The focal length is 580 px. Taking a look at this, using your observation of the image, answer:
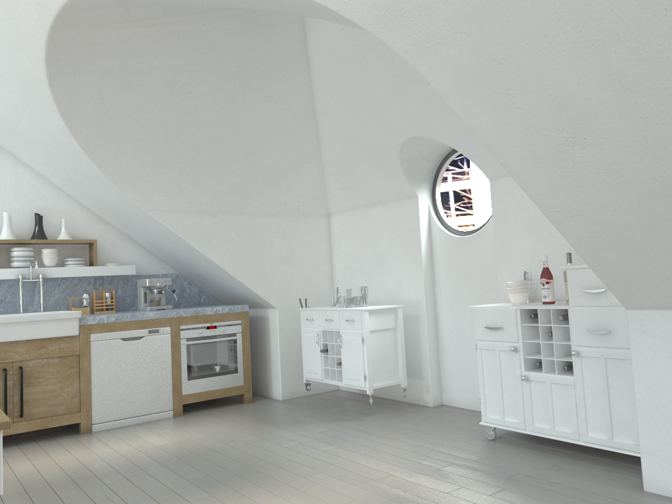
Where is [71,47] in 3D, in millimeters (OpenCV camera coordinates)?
(-1628, -1149, 3576)

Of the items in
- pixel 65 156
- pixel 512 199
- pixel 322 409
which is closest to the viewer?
pixel 512 199

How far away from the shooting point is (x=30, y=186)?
18.5ft

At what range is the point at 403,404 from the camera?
208 inches

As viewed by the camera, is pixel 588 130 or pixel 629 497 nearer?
pixel 588 130

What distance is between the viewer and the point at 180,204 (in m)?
5.34

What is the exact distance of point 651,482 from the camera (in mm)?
2905

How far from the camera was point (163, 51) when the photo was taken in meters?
3.97

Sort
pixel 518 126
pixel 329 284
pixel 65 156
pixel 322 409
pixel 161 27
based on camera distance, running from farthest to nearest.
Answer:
1. pixel 329 284
2. pixel 322 409
3. pixel 65 156
4. pixel 161 27
5. pixel 518 126

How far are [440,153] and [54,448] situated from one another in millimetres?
3929

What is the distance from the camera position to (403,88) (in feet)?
14.3

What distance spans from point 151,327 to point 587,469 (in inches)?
145

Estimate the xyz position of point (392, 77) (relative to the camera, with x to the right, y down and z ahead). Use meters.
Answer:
(0.42, -1.16, 4.31)

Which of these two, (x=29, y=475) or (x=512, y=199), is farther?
(x=512, y=199)

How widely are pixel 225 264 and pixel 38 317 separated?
5.41 ft

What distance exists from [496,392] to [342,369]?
153cm

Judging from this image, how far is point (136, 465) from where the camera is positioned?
3857 millimetres

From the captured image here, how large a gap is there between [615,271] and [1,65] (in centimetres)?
405

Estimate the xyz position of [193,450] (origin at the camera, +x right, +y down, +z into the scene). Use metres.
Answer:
(-1.02, 1.54, 4.14)

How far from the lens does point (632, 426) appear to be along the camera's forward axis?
320cm

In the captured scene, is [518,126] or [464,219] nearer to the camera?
[518,126]

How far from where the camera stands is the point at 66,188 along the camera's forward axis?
5.69 m

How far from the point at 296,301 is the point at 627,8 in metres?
4.69
